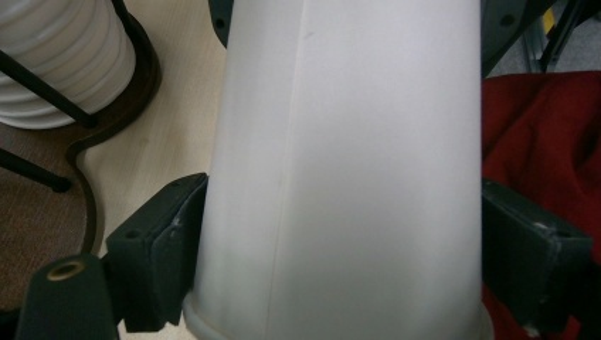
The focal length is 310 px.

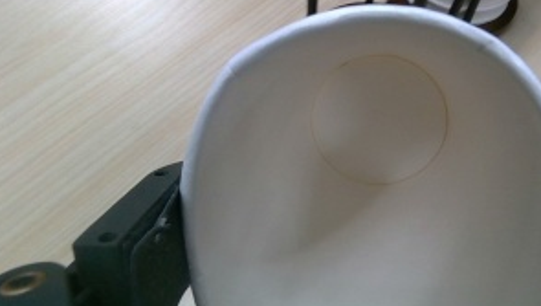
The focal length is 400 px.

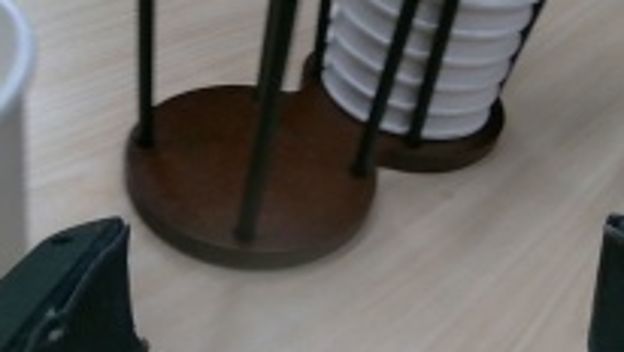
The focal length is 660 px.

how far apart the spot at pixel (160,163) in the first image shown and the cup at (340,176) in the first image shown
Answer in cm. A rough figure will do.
About 16cm.
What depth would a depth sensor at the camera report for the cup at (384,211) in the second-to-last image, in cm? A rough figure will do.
13cm or so.
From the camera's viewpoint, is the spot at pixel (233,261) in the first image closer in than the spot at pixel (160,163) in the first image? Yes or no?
yes
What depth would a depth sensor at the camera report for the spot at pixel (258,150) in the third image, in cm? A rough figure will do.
21cm from the camera.
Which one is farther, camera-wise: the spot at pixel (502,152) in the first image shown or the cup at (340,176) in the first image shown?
The spot at pixel (502,152) in the first image shown.
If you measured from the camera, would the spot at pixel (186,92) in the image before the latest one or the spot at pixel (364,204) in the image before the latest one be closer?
Should be the spot at pixel (364,204) in the image before the latest one.
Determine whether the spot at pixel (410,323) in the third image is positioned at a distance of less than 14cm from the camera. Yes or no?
no
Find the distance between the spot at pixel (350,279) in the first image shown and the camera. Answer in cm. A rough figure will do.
6cm, roughly.
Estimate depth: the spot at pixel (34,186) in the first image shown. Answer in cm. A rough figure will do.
About 16cm.
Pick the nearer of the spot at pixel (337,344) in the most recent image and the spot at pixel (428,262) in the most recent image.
The closer one is the spot at pixel (337,344) in the most recent image.
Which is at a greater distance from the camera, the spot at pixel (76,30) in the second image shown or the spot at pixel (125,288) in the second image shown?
The farther one is the spot at pixel (76,30) in the second image shown.
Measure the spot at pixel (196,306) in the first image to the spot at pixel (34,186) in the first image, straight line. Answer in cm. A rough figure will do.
Just about 15cm.
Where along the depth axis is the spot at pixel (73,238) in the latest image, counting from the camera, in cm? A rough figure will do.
The depth is 9cm.
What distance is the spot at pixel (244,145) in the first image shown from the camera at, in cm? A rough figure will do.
Depth: 6cm.
